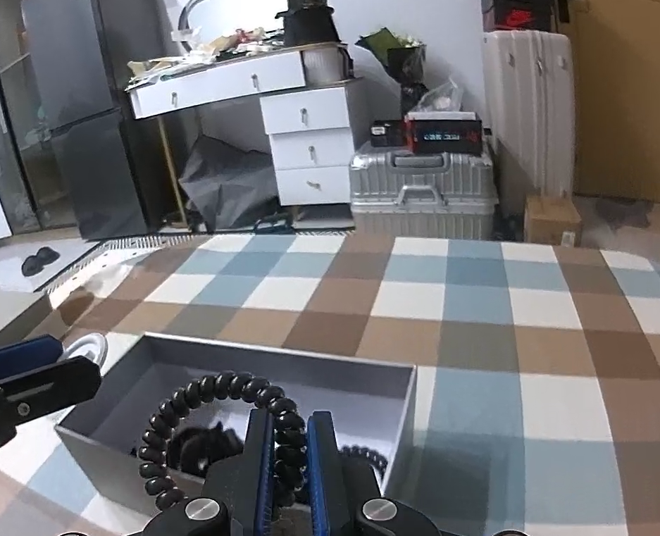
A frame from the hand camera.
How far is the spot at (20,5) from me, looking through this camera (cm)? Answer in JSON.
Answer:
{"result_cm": 159}
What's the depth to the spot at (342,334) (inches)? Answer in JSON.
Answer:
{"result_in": 14}
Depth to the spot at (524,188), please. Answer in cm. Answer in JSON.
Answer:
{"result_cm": 143}
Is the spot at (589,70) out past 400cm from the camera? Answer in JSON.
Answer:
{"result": false}
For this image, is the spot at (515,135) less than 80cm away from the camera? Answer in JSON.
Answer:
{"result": false}
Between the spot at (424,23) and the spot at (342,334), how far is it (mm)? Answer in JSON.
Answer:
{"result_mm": 1764}
